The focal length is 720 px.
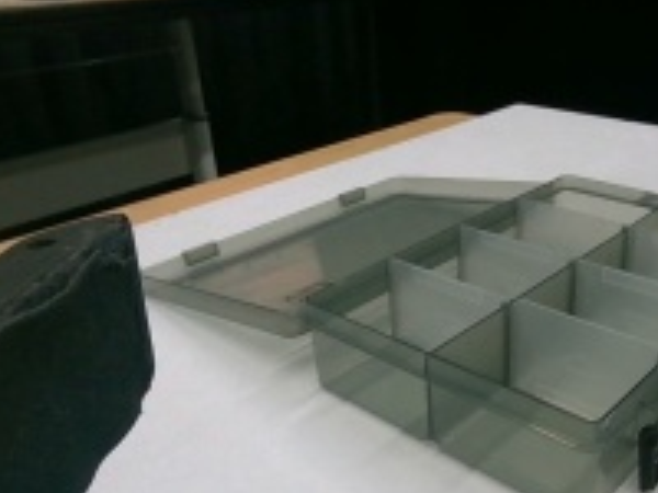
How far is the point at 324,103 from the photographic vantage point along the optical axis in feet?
9.40

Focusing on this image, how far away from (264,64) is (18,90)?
2.887 feet

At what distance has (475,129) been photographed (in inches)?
26.62

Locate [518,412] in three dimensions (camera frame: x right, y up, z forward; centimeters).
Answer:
(5.8, -5.1, 21.0)

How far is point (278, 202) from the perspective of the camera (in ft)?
1.71

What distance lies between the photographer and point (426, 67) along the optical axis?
152.8 centimetres

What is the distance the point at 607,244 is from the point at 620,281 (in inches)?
1.50

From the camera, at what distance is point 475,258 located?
33.9 cm

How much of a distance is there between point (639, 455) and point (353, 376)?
0.11m

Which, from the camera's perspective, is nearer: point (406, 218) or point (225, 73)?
point (406, 218)

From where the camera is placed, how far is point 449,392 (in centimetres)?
23.1

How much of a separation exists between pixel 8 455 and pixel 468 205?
39.6 cm

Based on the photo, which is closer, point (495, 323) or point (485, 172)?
point (495, 323)

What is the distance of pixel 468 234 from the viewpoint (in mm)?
337

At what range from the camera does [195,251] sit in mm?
420

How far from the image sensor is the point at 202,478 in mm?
257

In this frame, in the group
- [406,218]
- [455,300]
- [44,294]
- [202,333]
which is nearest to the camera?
[44,294]

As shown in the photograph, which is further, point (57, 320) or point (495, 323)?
point (495, 323)

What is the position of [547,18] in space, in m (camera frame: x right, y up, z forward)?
(0.377, 0.395, 1.199)

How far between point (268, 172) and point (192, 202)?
9.4 centimetres

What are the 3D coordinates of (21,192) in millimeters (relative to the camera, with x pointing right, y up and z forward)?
(-707, 125, 1815)

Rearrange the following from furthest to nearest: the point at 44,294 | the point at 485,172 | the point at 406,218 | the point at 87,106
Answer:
the point at 87,106, the point at 485,172, the point at 406,218, the point at 44,294

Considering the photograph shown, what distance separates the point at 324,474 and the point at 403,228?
0.716 ft
